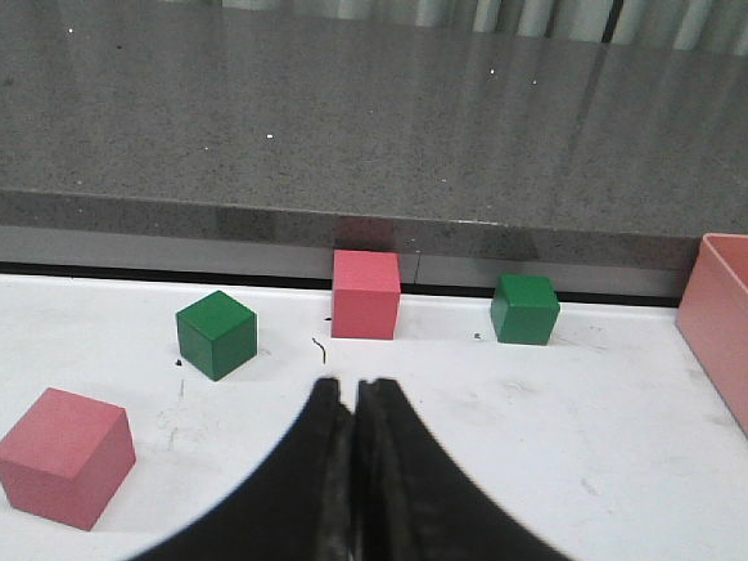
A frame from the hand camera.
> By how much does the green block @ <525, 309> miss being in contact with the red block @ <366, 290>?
3.9 inches.
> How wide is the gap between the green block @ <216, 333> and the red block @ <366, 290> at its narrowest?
2.8 inches.
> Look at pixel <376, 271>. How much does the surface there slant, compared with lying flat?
0°.
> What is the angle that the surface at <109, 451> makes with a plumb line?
2°.
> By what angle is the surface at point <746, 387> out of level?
86°.
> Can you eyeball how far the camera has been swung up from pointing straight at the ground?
52°.
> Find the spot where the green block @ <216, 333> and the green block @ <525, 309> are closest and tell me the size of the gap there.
8.9 inches.
